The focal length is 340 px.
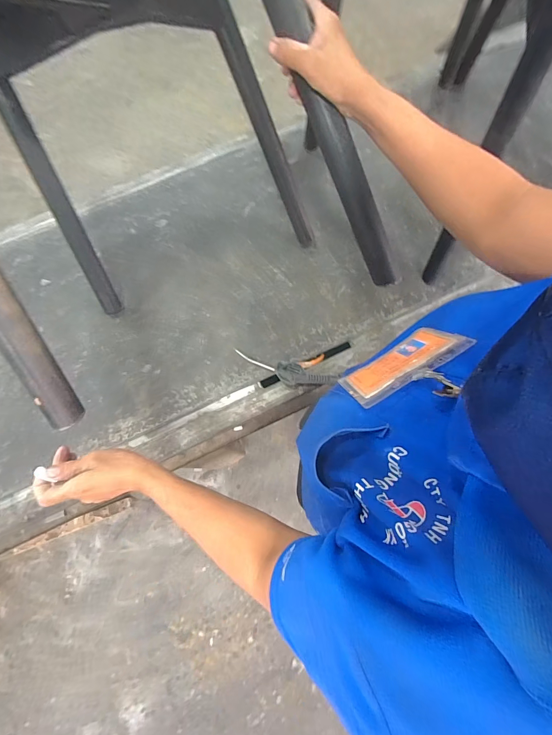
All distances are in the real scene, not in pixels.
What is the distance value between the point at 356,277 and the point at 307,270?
4.51 inches

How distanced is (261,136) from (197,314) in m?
0.374

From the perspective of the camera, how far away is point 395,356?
0.318 metres

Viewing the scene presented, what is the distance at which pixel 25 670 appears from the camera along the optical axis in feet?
4.055

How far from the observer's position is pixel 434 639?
149mm

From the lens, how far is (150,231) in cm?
86.5

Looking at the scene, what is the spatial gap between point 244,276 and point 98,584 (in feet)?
4.184

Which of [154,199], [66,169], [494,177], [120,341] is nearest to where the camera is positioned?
[494,177]

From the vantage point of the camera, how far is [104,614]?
4.198 feet

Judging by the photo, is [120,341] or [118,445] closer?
[118,445]

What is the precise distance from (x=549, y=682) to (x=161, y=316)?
798 millimetres

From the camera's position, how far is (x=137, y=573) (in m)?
1.304

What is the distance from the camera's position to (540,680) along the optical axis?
0.113 m

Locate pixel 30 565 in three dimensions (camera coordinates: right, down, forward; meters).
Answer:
(-0.920, 0.744, 1.338)

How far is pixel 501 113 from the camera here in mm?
461

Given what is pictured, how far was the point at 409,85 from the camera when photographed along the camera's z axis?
0.906 m

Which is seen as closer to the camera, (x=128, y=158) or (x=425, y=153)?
(x=425, y=153)

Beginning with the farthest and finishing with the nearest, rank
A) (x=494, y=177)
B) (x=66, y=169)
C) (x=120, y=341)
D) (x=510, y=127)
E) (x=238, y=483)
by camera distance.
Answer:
(x=66, y=169) → (x=238, y=483) → (x=120, y=341) → (x=510, y=127) → (x=494, y=177)

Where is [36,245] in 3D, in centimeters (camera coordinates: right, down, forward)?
(-58.8, -30.3, 87.7)

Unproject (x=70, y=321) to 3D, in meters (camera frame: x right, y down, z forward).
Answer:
(-0.471, -0.106, 0.814)

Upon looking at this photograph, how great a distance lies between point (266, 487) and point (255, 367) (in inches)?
30.93

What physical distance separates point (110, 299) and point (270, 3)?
0.597m

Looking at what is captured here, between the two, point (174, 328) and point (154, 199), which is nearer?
point (174, 328)
